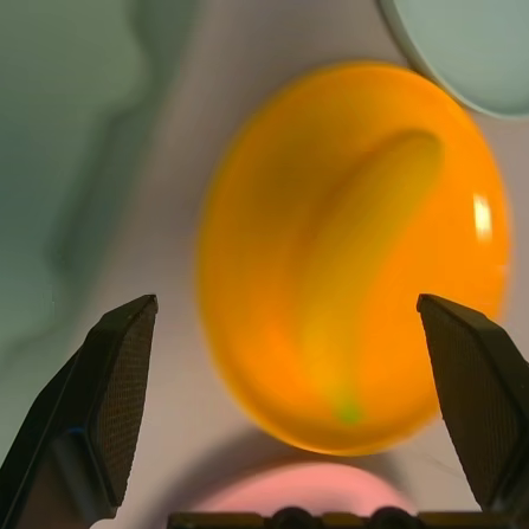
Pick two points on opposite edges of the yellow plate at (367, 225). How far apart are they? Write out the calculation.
Actual size: about 19.7 cm
Endpoints: (248, 411), (450, 98)
Size in pixels = sqrt((450 - 248)^2 + (411 - 98)^2) = 373 px
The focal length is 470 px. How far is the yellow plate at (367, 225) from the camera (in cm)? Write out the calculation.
Distance = focal length * actual size / size in pixels = 470 * 19.7 / 373 = 24.8 cm
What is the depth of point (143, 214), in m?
0.203
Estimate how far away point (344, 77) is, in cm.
22.4
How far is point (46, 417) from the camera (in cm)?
8.4
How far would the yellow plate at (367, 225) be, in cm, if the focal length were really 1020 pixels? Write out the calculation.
Distance = focal length * actual size / size in pixels = 1020 * 19.7 / 373 = 53.9 cm
